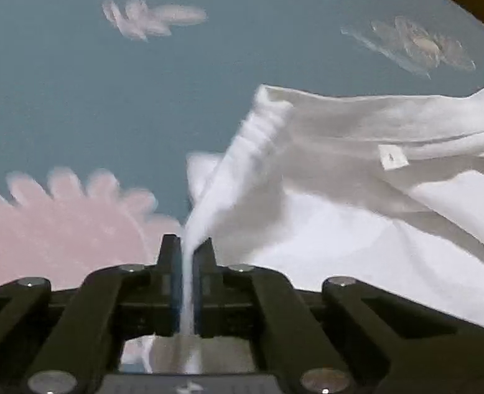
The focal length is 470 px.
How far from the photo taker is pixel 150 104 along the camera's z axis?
1.177 ft

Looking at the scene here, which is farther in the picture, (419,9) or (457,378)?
(419,9)

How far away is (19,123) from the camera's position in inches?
11.97

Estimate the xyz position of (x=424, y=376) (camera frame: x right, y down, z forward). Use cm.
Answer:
(2.9, 2.9, 6.6)

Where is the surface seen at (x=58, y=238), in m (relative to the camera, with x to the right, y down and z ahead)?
(-0.105, 0.026, 0.252)

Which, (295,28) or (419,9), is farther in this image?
(419,9)

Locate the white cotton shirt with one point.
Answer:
[400,209]

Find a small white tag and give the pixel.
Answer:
[393,156]

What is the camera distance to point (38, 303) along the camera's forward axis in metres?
0.083

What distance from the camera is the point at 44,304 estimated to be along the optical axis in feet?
0.281

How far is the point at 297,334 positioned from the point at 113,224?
213 millimetres

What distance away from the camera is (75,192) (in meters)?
0.279

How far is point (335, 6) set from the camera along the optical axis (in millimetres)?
631

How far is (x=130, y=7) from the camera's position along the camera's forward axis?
0.466 metres

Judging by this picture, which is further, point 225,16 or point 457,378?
point 225,16

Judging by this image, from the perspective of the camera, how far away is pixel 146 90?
0.370 meters

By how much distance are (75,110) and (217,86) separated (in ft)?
0.427

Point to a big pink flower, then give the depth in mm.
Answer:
[63, 234], 255 mm

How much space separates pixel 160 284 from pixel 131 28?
39.2 centimetres

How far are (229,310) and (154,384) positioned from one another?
0.034 meters
